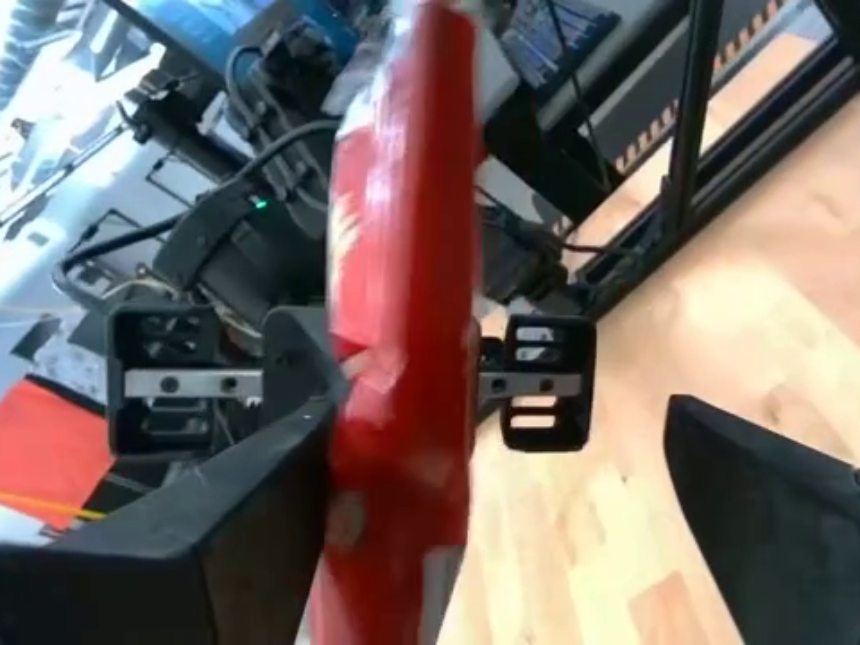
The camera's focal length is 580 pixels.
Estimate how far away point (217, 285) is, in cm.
28.6
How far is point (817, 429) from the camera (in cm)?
38.6
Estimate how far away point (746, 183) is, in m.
0.56
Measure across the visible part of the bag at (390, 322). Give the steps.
Physical span ≈ 2.6 cm
Opposite edges: (329, 319), (472, 327)
Span in pixels = √((472 - 329)² + (327 - 319)²) = 143 px
